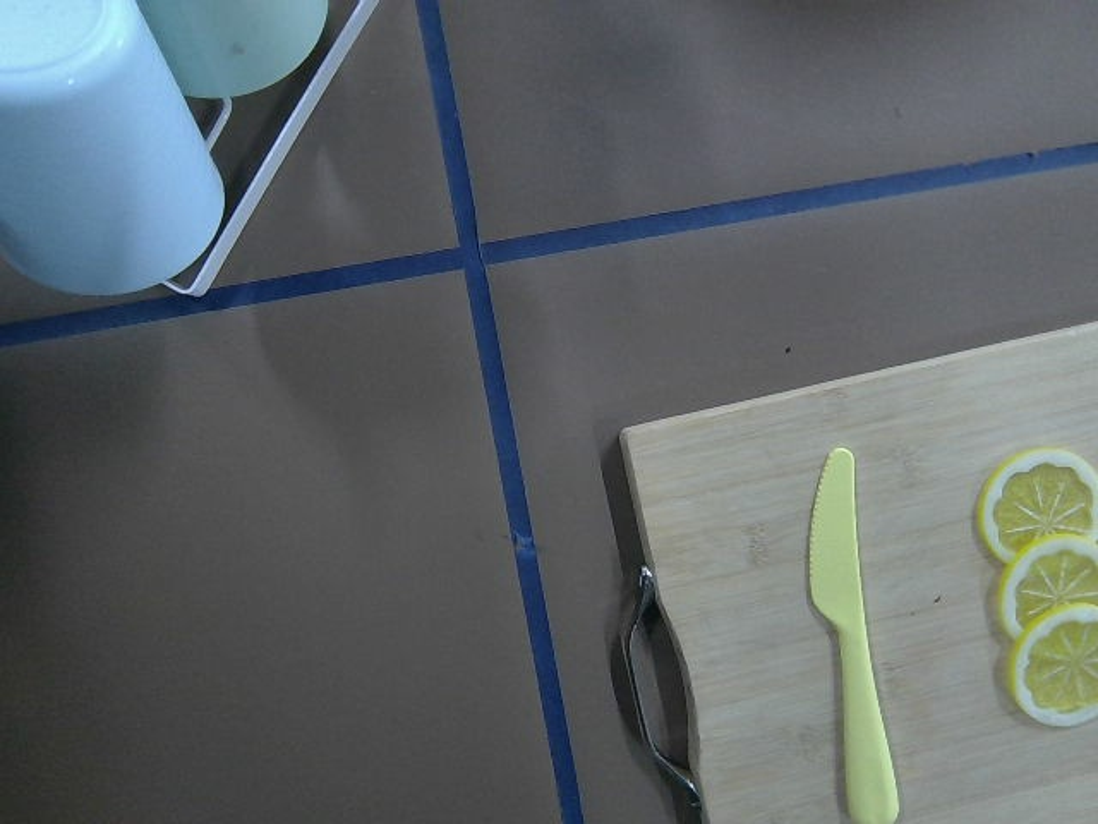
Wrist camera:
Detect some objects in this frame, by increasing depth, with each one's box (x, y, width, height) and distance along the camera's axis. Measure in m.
light blue cup: [0, 0, 225, 295]; 0.233 m
light blue cup: [137, 0, 191, 98]; 0.256 m
wooden cutting board: [621, 324, 477, 500]; 0.360 m
yellow plastic knife: [810, 448, 89, 376]; 0.363 m
lemon slice: [998, 534, 100, 103]; 0.363 m
lemon slice: [976, 448, 122, 113]; 0.364 m
lemon slice: [1009, 604, 89, 122]; 0.366 m

